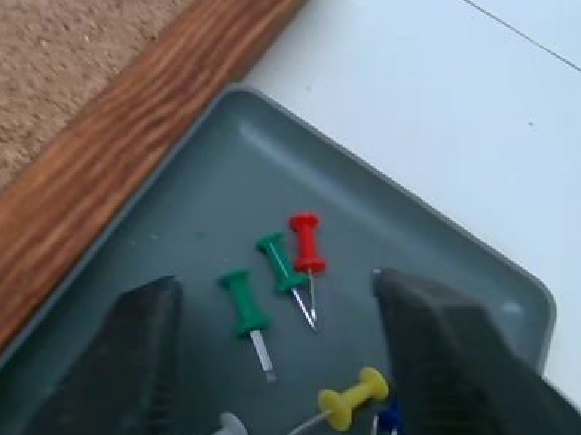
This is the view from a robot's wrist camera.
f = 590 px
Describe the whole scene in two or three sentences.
A dark grey-green tray holding red, green, yellow, blue and white pushpins sits on a white surface. A wood-framed cork board lies along the upper left. Two blurry dark gripper fingers reach in from the bottom of the view.
I'm trying to tell which is farther from the camera, the tray seen at (453, 248) or the pushpins seen at (281, 263).
tray
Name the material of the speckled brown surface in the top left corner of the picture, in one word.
Cork
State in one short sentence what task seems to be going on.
The gripper seems to be reaching to pick up a pushpin from the tray.
In this picture, how far from the camera is pixel (15, 27) in millimetres?
119
Which has the larger depth value, pixel (134, 377) or pixel (78, 72)?
pixel (78, 72)
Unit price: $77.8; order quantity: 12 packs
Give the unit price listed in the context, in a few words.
$77.8
